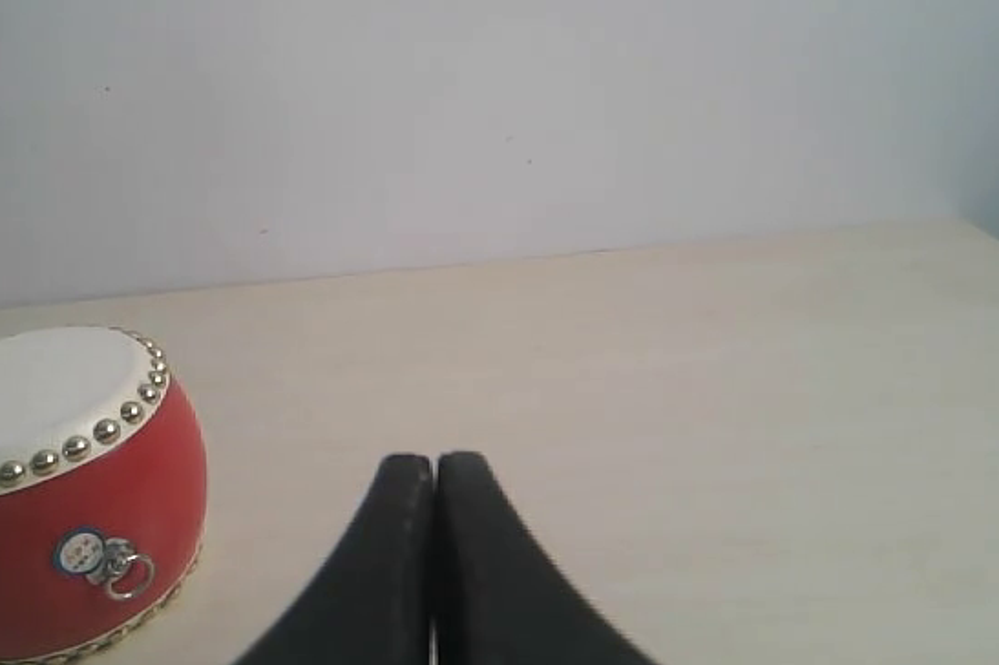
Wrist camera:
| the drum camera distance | 339 mm |
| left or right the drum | left |
